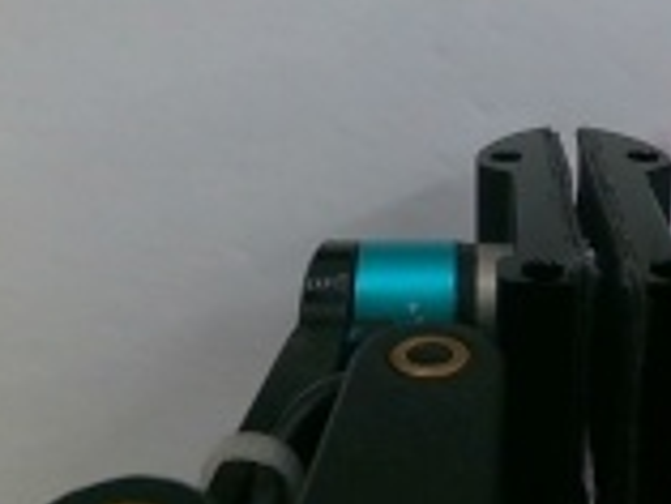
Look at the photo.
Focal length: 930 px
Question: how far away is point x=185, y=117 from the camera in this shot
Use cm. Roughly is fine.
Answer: I'd estimate 13 centimeters.

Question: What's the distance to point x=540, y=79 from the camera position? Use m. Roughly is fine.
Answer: 0.13 meters or so.

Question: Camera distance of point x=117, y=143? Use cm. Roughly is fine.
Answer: Its depth is about 13 centimeters.

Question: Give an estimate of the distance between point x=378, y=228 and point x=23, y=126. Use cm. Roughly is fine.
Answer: My estimate is 5 centimeters.

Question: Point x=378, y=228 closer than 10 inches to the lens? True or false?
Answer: true

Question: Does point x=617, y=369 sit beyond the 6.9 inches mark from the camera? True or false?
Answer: false

